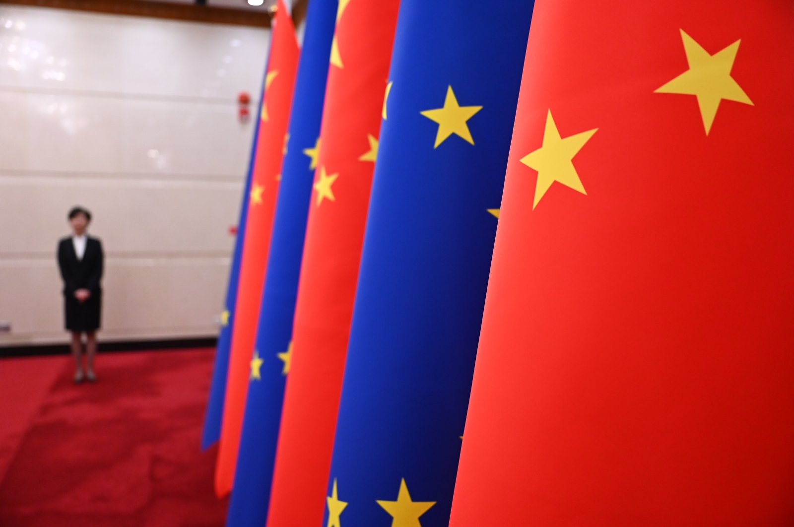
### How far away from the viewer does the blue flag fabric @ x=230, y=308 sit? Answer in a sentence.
It's 3.43m away.

